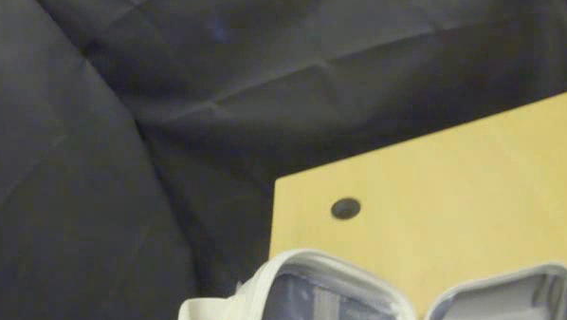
Which of these two is further from the camera: pixel [169, 213], pixel [79, 11]? Answer: pixel [169, 213]
Which of these two is further from the camera: pixel [147, 160], pixel [332, 214]? Answer: pixel [147, 160]
Which of these two is further from the camera: pixel [59, 138], pixel [18, 98]? Answer: pixel [59, 138]
From the camera, how far is pixel [33, 82] in inches? Digits only. Answer: 25.7
